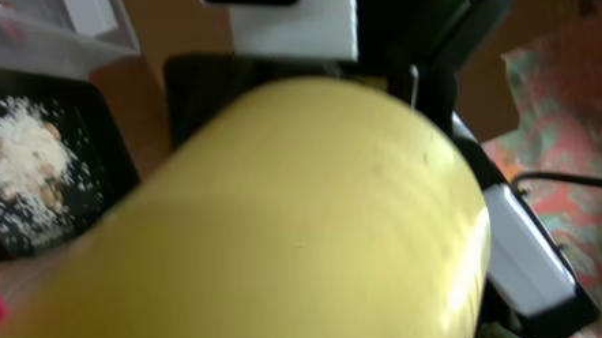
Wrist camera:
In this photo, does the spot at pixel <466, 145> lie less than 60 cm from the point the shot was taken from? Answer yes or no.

yes

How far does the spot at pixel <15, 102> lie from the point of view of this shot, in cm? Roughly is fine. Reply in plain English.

The distance from the camera to the spot at pixel <15, 102> is 48 cm.

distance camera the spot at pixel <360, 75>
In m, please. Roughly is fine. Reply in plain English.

Seen from the camera, the spot at pixel <360, 75> lies at a depth of 0.17 m.

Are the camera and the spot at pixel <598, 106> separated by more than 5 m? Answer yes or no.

no

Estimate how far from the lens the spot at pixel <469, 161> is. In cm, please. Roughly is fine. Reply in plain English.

Relative to the camera, the spot at pixel <469, 161> sits at a depth of 27 cm.

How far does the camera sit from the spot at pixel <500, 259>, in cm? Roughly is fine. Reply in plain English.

The camera is separated from the spot at pixel <500, 259> by 34 cm.

